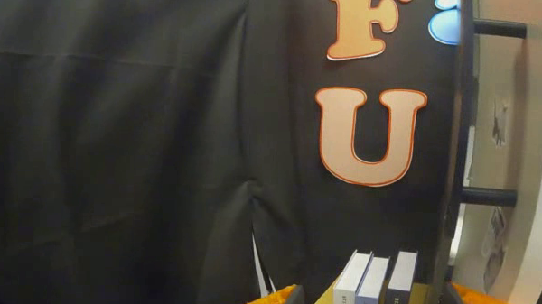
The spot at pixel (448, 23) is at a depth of 55 cm.
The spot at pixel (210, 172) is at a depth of 76 cm.
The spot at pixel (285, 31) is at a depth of 83 cm.
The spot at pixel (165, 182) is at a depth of 66 cm.
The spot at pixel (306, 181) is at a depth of 81 cm.
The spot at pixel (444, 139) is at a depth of 58 cm.
